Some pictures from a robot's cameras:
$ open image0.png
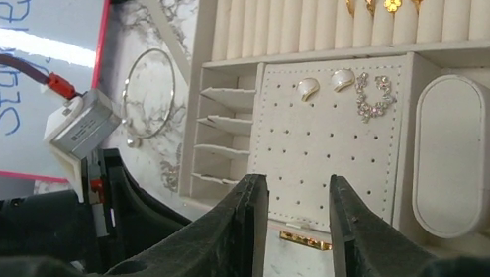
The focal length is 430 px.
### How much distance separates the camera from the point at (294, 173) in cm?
25.1 cm.

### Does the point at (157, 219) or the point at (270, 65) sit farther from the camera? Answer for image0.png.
The point at (157, 219).

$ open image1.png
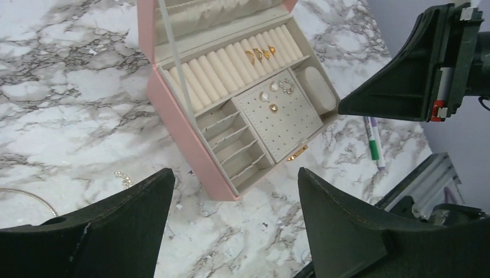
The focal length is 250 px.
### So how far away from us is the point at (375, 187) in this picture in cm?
50.6 cm.

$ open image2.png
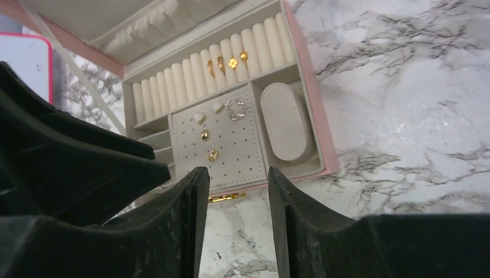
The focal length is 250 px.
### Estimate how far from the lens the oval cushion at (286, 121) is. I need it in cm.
22.0 cm.

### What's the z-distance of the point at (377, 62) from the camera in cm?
26.8 cm.

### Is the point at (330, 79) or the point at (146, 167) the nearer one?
The point at (146, 167).

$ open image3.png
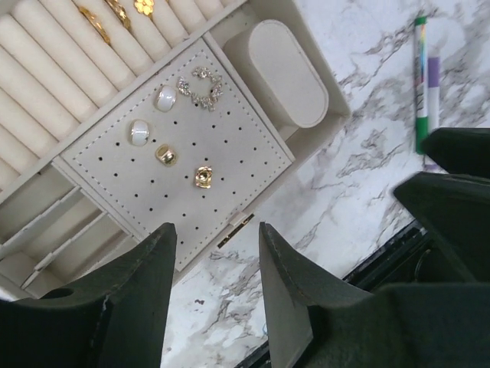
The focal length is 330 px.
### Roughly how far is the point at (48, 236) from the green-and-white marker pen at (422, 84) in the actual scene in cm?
37.1 cm.

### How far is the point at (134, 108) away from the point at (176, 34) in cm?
4.8 cm.

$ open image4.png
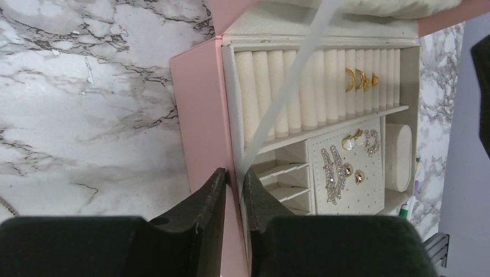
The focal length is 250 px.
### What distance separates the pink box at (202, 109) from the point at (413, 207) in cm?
53.1 cm.

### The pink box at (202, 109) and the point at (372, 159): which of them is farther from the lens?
The point at (372, 159).

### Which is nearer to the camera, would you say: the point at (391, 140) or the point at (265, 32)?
The point at (265, 32).

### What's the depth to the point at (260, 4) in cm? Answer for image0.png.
29.6 cm.

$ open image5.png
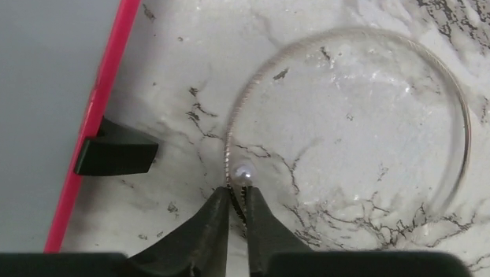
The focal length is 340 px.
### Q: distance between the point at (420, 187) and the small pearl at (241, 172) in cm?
8.4 cm.

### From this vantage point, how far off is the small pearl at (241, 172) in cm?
14.9 cm.

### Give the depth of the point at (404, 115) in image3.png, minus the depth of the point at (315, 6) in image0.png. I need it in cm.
10.3 cm.

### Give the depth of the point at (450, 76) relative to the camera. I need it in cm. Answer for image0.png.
17.8 cm.

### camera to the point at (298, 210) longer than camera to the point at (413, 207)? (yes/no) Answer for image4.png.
No.

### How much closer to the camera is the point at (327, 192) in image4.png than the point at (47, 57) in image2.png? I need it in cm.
31.9 cm.

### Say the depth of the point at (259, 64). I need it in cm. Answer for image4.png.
15.7 cm.

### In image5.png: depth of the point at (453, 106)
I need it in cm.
14.5 cm.

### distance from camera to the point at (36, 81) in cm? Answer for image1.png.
27.7 cm.

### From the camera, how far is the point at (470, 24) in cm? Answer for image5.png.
13.6 cm.

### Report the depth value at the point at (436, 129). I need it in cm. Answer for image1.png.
64.6 cm.

